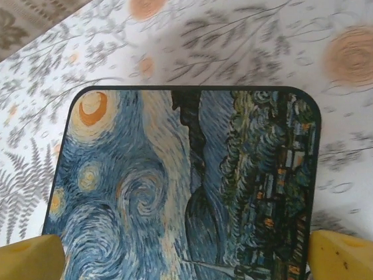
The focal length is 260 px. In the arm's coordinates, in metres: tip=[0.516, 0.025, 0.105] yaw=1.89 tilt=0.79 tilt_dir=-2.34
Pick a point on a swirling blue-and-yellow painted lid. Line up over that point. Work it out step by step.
Swirling blue-and-yellow painted lid: pixel (187, 187)
Where the gripper would land: (200, 240)
Gap right in the picture ~ -0.005 m
Gap up in the picture ~ 0.022 m
Picture right, in the arm's axes = (cos(yaw), sin(yaw)) = (cos(1.89), sin(1.89)) = (-0.314, 0.949)
Picture up, in the arm's axes = (-sin(yaw), cos(yaw)) = (-0.949, -0.314)
Move = gap right * picture right + gap up * picture up = -0.005 * (-0.314, 0.949) + 0.022 * (-0.949, -0.314) = (-0.019, -0.012) m
Target = tip + move = (0.516, 0.025) + (-0.019, -0.012) = (0.497, 0.013) m
Length of the move = sqrt((-0.019)**2 + (-0.012)**2) = 0.022 m
Already lined up (within 0.02 m)? 0.022 >= 0.02, so no
